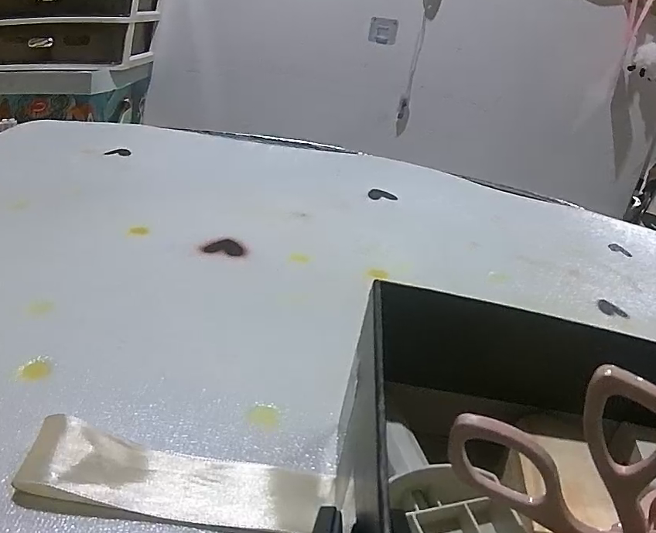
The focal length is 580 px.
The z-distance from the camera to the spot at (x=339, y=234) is 0.419 metres.
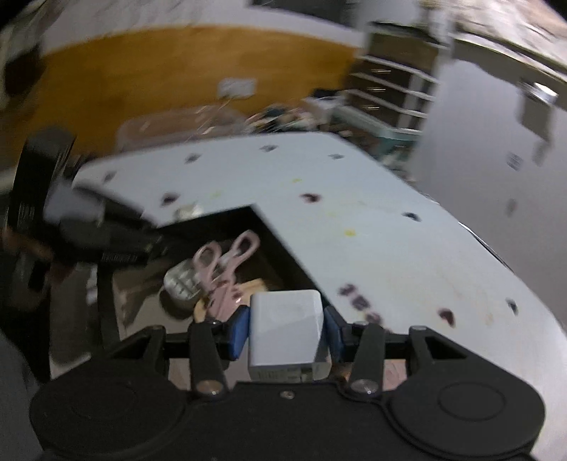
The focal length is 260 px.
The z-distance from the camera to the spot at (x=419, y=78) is 0.803 metres.
